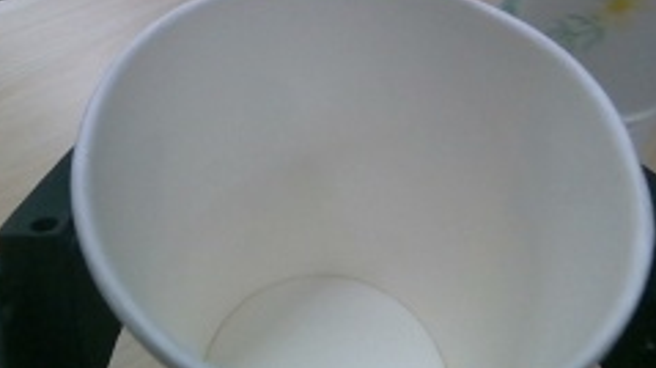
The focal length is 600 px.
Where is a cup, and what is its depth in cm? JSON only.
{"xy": [360, 199], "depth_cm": 11.1}
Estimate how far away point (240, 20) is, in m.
0.085
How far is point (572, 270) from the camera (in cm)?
7.4
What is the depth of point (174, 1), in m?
0.451
